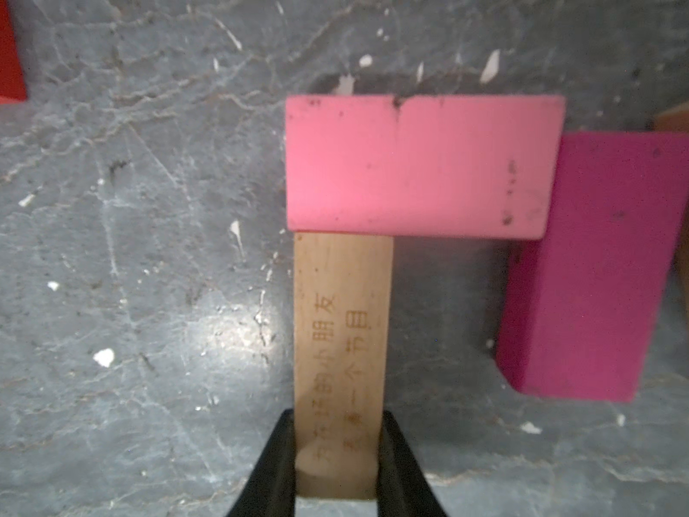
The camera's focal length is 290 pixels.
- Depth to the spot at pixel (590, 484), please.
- 3.8in.
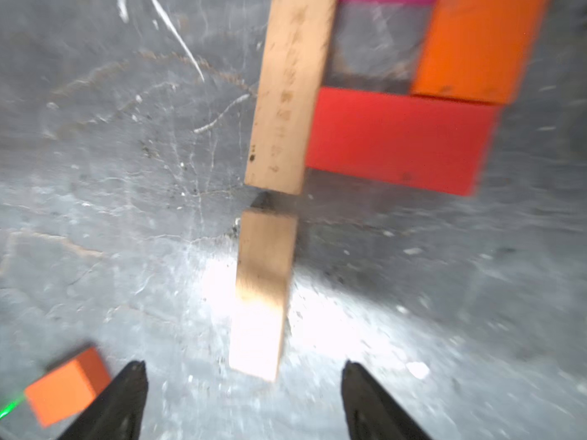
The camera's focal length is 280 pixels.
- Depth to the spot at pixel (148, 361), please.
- 6.8in.
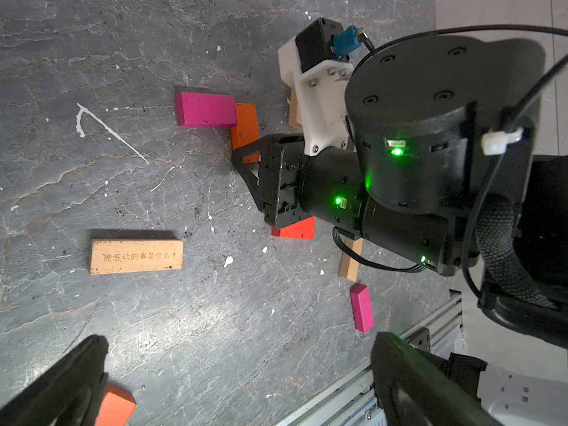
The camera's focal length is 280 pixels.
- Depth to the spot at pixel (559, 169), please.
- 6.2in.
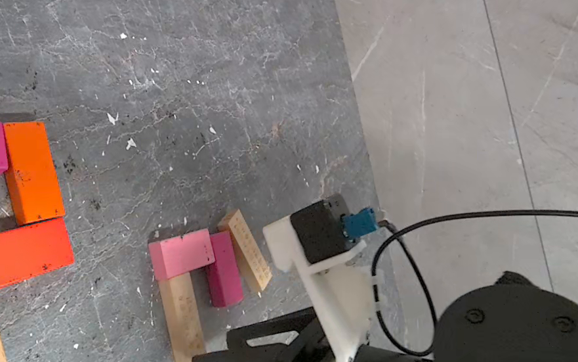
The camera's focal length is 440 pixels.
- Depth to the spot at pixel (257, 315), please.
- 17.2in.
